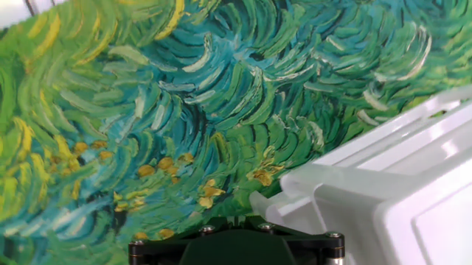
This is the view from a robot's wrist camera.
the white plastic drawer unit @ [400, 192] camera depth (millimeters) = 177
